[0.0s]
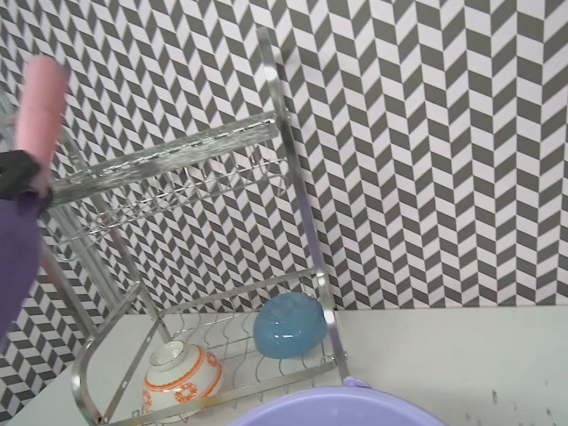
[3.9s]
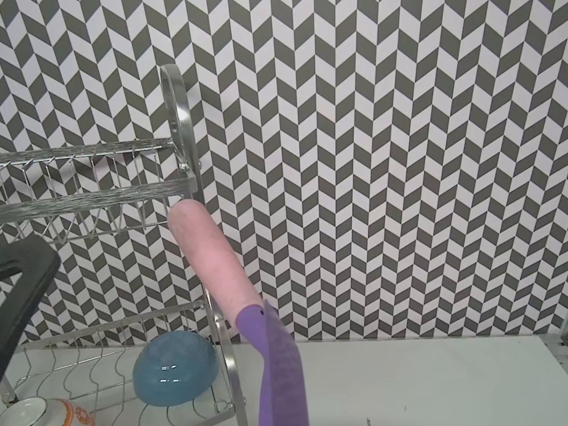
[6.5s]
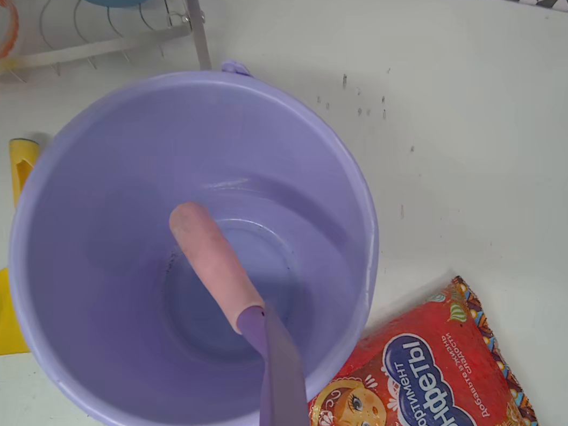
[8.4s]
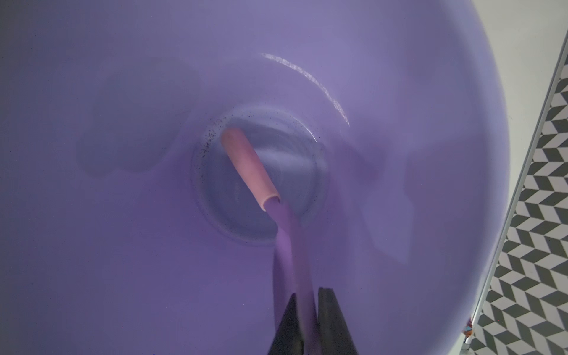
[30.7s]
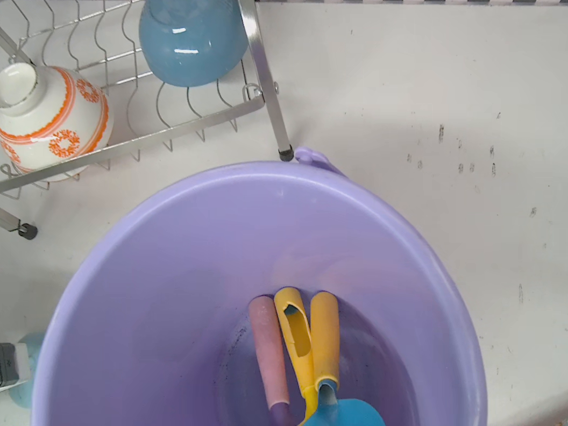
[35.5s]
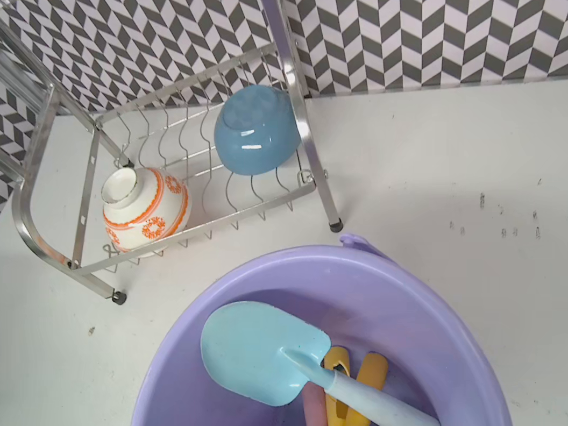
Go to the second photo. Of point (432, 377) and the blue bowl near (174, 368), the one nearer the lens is the blue bowl near (174, 368).
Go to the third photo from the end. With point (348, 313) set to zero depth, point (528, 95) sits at 0.19 metres.
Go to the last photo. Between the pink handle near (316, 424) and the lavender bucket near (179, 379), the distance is 0.13 metres.
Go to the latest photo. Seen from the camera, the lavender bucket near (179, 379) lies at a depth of 0.23 metres.
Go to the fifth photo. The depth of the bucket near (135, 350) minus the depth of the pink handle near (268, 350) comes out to -0.05 metres.
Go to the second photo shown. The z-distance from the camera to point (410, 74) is 0.48 metres.
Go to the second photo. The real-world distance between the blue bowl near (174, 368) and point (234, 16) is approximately 0.41 metres.
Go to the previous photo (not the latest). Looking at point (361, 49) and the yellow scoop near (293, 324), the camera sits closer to the yellow scoop near (293, 324).
